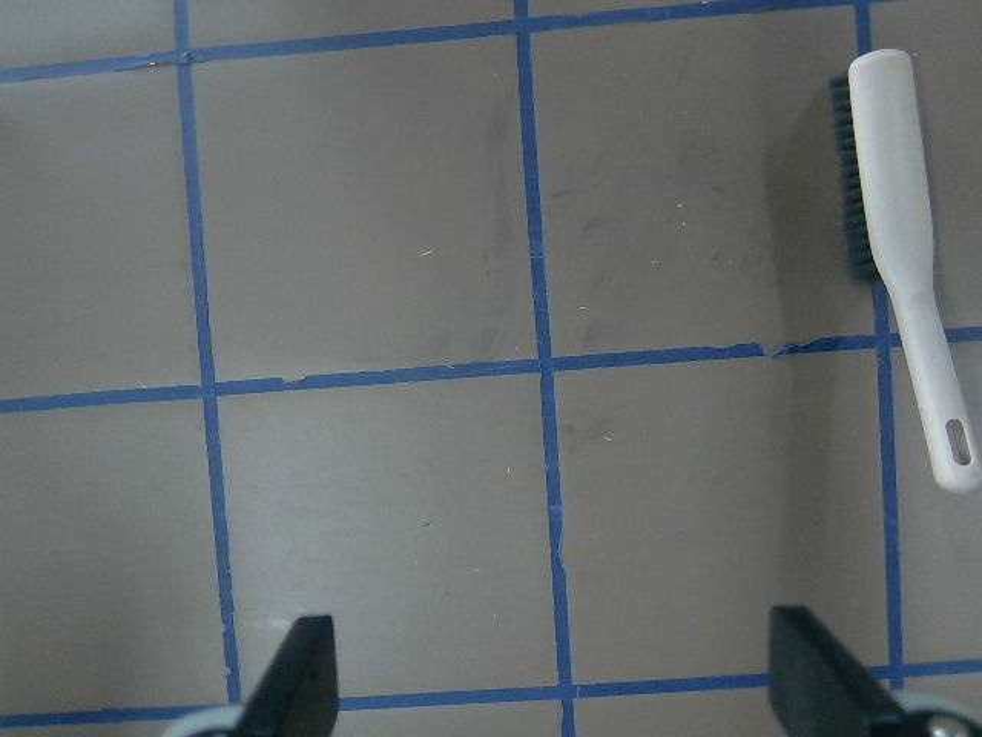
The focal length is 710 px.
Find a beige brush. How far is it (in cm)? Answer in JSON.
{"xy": [899, 232], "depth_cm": 44.4}
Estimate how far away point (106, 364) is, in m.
0.52
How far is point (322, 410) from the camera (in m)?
0.52
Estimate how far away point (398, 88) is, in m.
0.50
